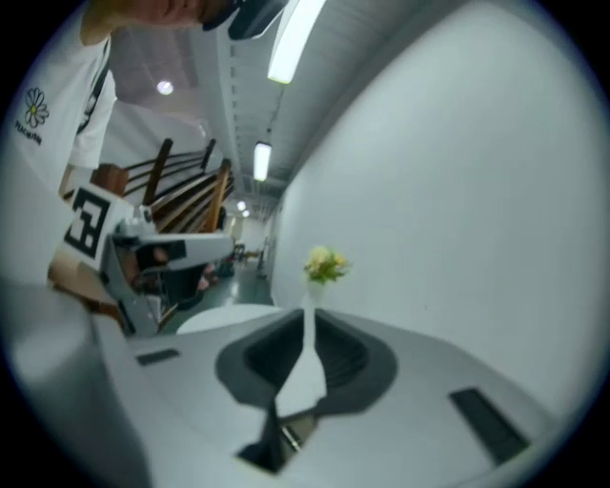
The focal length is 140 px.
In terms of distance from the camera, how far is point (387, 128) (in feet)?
1.68

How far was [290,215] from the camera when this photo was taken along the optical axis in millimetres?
2266

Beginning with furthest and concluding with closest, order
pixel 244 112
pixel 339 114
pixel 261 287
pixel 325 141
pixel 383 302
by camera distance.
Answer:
pixel 261 287
pixel 244 112
pixel 325 141
pixel 339 114
pixel 383 302

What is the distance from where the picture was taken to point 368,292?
51.9cm

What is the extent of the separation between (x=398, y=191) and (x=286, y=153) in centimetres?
252.7

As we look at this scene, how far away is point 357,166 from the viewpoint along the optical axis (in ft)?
2.35

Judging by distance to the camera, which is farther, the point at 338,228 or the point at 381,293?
the point at 338,228

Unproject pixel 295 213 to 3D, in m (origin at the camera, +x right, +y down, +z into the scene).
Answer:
(-0.168, -0.343, 1.900)

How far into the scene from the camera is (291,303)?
1433 millimetres

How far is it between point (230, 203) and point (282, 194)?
85.86 inches

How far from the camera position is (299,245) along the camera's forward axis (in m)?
1.50

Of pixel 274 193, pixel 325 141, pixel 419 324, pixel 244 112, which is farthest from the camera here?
pixel 274 193

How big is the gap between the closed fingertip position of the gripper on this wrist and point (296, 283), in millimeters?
1341

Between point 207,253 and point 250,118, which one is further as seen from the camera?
point 250,118

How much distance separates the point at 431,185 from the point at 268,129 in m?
2.30

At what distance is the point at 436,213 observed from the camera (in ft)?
1.04

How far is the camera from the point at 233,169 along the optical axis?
2936 millimetres

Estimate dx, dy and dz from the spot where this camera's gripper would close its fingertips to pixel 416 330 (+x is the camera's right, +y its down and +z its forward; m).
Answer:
(0.309, 0.203, 0.199)

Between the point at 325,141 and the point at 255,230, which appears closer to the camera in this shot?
the point at 325,141

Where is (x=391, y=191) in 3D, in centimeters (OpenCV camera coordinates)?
(31.4, -18.4, 48.5)

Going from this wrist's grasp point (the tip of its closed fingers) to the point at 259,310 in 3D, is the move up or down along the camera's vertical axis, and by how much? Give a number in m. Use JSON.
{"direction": "down", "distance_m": 0.279}

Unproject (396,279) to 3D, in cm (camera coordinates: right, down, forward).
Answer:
(28.6, 13.1, 41.1)

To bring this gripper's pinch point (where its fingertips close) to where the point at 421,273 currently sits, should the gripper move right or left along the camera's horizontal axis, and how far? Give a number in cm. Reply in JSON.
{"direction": "right", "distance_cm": 32.6}

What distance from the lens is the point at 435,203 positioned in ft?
1.05

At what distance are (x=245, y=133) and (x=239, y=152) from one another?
2.112ft

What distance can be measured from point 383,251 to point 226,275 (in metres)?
4.12

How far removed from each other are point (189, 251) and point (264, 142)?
2186 millimetres
